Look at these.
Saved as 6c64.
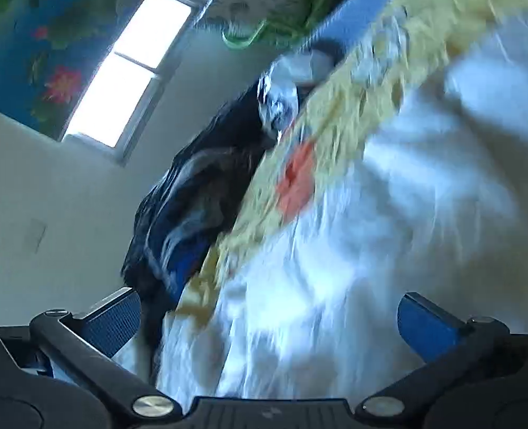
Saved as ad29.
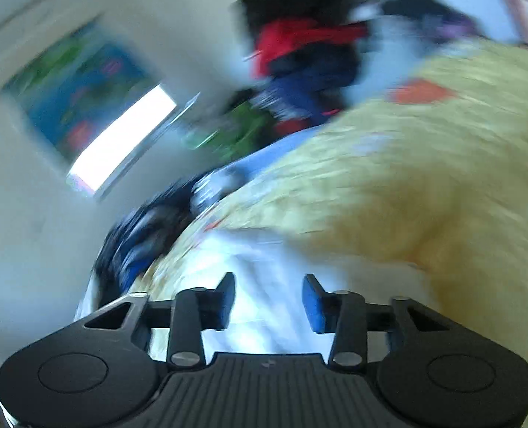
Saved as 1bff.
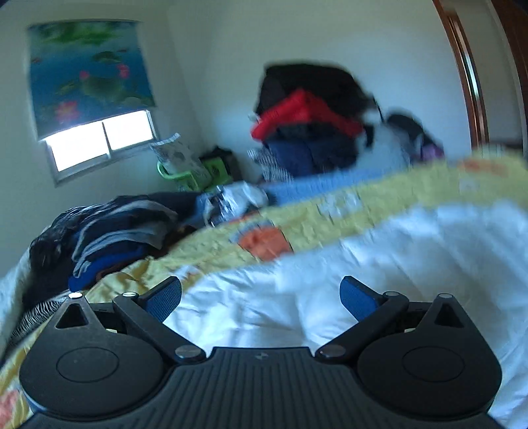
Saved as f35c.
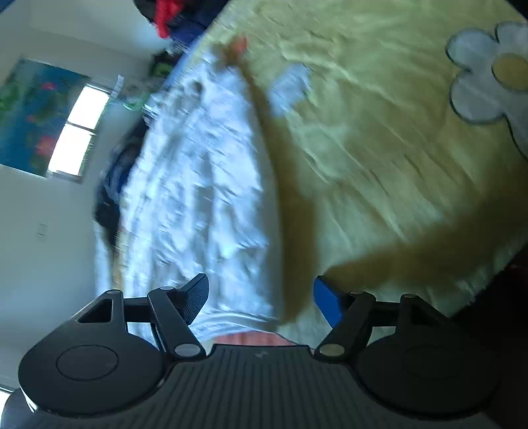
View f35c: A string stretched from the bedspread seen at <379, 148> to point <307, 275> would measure 0.10 m.
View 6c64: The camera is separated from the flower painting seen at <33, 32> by 1.88 m.
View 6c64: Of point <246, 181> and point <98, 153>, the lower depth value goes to point <246, 181>.
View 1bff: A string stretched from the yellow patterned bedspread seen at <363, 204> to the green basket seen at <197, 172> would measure 1.79 m.
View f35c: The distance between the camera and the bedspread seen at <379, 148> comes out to 0.15 m.
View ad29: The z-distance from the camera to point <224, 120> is 2.26 m.
